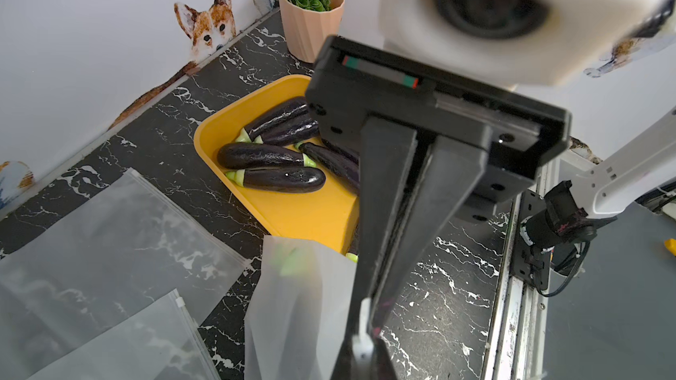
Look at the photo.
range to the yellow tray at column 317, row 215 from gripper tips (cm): 37
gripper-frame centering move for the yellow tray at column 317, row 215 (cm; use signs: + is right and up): (-8, -14)
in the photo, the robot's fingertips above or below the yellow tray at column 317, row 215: below
